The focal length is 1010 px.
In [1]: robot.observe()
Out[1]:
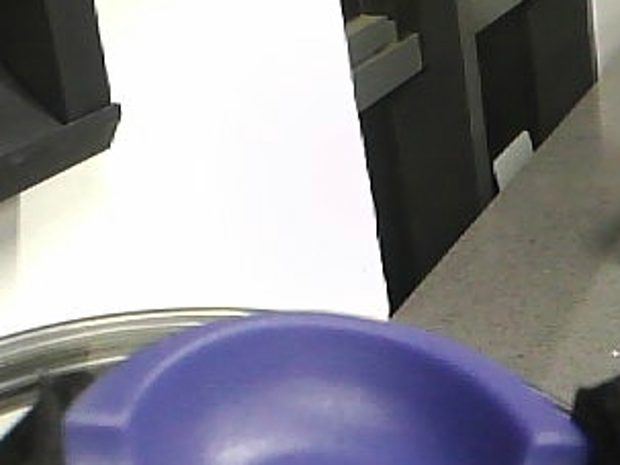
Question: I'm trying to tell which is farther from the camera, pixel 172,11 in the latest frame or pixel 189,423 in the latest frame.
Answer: pixel 172,11 in the latest frame

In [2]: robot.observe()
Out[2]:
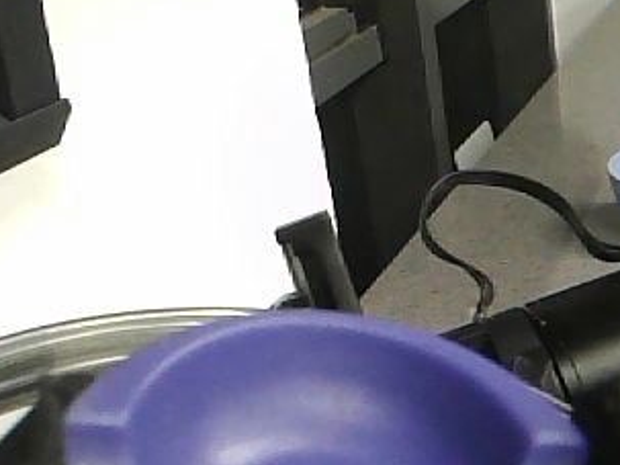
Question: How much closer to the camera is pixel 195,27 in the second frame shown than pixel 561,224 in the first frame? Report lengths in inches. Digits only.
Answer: 15.2

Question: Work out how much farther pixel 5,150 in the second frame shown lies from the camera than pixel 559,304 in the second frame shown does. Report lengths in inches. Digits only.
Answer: 5.7

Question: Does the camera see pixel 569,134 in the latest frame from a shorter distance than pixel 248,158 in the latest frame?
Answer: No

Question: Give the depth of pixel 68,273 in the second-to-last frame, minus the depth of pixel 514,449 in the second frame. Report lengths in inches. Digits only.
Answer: 18.5

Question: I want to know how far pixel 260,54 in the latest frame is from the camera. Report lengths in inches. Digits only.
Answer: 31.9

